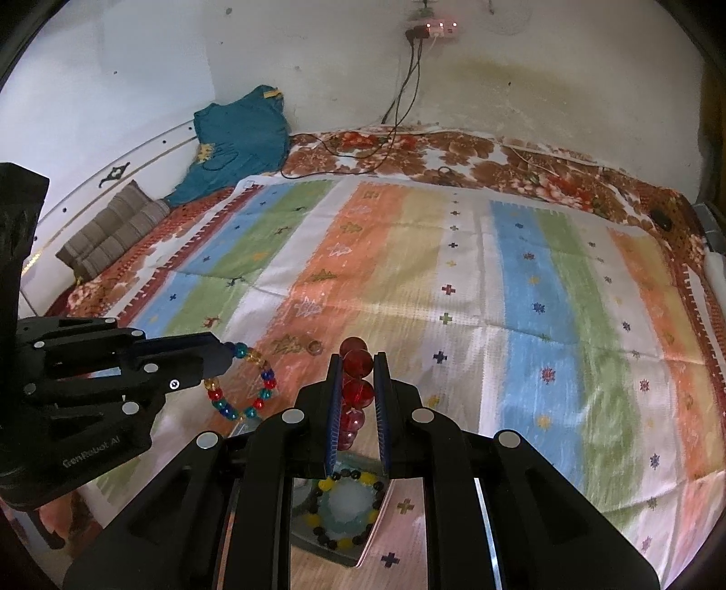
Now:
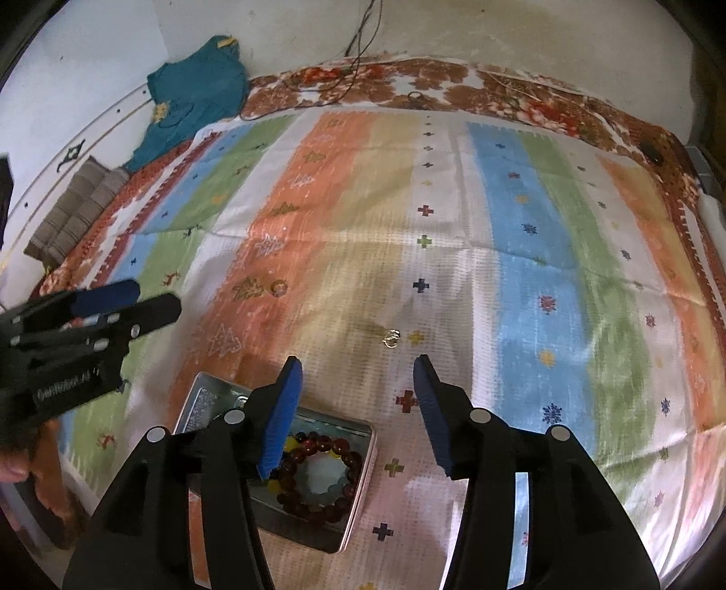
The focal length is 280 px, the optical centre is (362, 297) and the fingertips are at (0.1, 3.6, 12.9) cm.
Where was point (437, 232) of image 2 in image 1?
[457, 310]
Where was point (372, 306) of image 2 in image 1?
[397, 372]
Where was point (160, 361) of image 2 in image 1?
[197, 396]
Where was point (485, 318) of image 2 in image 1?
[492, 387]
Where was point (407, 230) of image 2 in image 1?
[432, 307]
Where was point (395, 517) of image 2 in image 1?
[403, 547]
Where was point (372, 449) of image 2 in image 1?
[390, 489]
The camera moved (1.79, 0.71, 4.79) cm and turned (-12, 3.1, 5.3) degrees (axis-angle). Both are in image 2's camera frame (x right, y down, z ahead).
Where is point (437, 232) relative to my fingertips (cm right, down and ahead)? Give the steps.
Same point in image 1: (457, 310)
Lens distortion: too large to triangulate
Estimated depth ≈ 31.0 cm
Right of the camera ≈ 8.7 cm
Down from the camera ≈ -7.5 cm
Offset = (right, down, depth) - fingertips = (8.7, -7.5, 31.0) - (0.1, 3.6, 12.9) = (8.6, -11.1, 18.1) cm
Is that point where the fingertips would close? no
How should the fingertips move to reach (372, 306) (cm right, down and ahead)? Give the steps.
Same point in image 1: (397, 372)
Lens distortion: too large to triangulate
Estimated depth ≈ 27.3 cm
Right of the camera = (x - centre x) * depth / focal length = (372 - 362) * 27.3 / 280 = 1.0 cm
Down from the camera = (y - centre y) * depth / focal length = (306 - 297) * 27.3 / 280 = 0.9 cm
Offset = (right, down, depth) - fingertips = (1.0, 0.9, 27.3) - (0.1, 3.6, 12.9) = (0.9, -2.7, 14.4) cm
Is that point where the fingertips would close? no
